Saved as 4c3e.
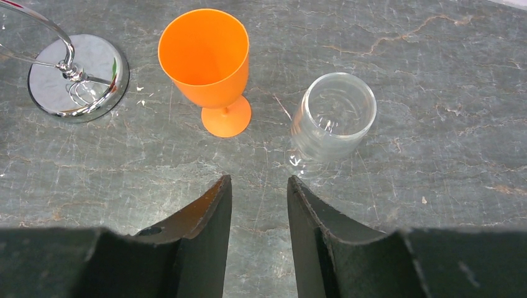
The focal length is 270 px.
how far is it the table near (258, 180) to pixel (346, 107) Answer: about 7.2 inches
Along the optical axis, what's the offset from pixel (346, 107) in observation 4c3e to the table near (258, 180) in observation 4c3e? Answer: about 5.7 inches
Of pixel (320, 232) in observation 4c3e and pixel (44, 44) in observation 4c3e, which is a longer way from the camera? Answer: pixel (44, 44) in observation 4c3e
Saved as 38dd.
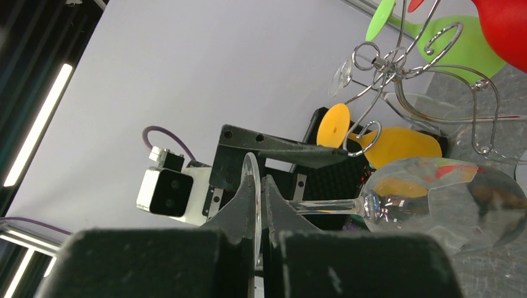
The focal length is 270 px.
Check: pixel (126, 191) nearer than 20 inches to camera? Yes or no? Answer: no
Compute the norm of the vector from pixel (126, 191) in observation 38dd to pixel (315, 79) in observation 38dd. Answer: about 25.4 inches
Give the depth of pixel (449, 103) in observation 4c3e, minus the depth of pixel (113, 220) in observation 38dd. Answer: -14.0 inches
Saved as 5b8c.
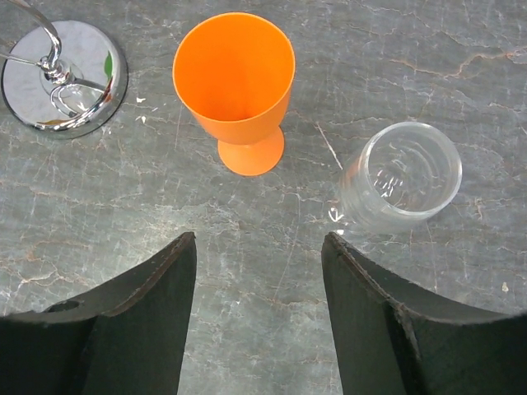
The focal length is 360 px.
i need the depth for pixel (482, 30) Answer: about 16.5 inches
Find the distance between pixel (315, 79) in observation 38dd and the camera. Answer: about 32.1 inches
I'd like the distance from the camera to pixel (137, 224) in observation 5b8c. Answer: about 15.5 inches
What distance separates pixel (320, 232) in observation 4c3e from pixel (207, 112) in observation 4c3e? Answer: about 13.9 inches
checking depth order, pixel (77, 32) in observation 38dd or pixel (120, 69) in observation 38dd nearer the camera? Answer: pixel (120, 69) in observation 38dd
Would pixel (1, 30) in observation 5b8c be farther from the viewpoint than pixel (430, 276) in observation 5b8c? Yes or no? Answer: yes
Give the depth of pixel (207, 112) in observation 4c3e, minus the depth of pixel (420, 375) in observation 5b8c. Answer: 13.4 inches
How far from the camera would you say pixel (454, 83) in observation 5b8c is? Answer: about 16.0 inches
